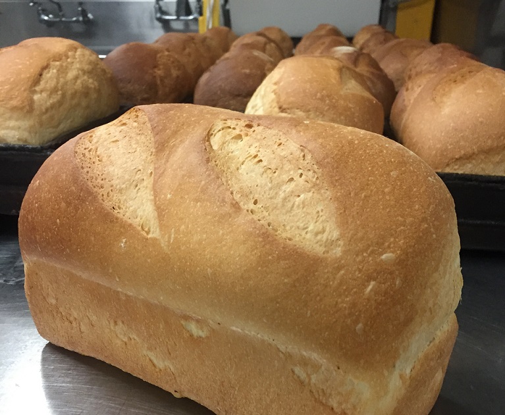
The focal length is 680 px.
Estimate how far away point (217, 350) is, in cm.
34.7
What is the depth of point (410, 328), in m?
0.307
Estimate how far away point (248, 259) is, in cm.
31.7
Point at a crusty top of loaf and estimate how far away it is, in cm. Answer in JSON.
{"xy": [257, 229], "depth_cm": 32.2}
